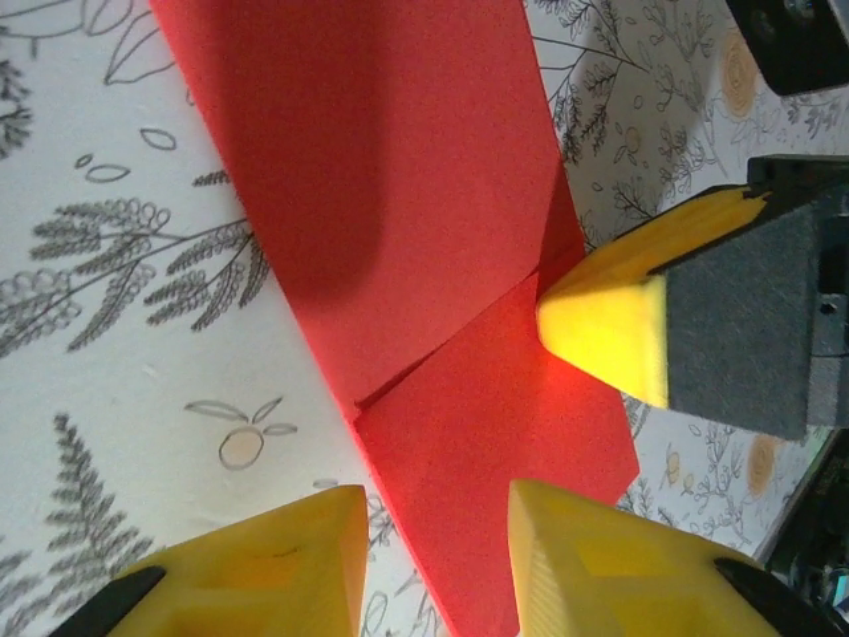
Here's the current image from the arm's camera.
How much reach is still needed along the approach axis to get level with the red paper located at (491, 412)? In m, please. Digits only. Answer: 0.048
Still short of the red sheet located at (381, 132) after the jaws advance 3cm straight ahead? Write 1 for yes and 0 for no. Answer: 1
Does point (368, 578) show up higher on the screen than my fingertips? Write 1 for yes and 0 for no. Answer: 0
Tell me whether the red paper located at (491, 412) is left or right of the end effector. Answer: right
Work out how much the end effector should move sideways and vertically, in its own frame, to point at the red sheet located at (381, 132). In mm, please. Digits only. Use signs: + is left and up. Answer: 13, 59
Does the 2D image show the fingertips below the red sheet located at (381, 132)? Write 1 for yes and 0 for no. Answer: 1
